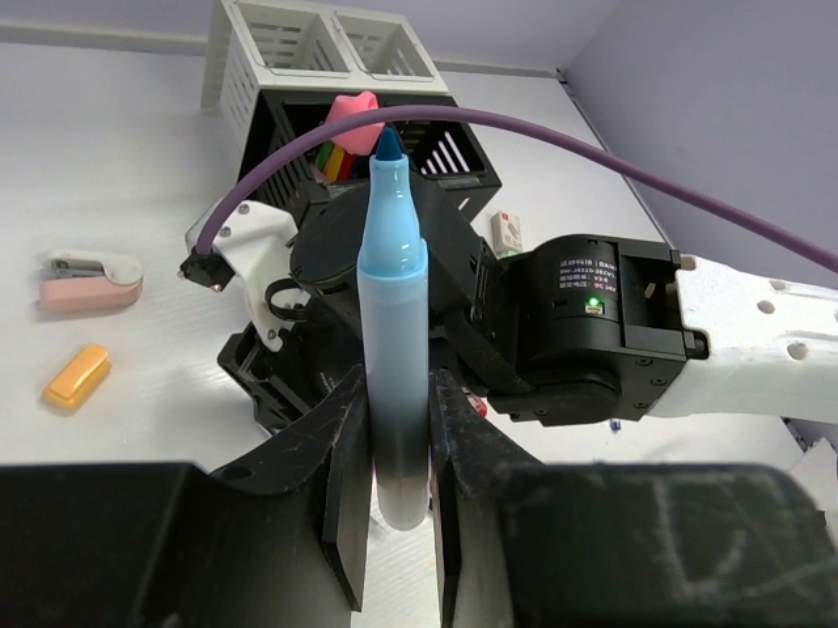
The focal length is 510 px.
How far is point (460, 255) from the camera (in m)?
0.219
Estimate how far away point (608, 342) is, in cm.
20.4
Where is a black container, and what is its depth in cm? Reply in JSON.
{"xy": [443, 151], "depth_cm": 49.6}
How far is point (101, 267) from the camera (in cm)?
37.8
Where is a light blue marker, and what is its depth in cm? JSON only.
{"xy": [394, 249], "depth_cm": 10.0}
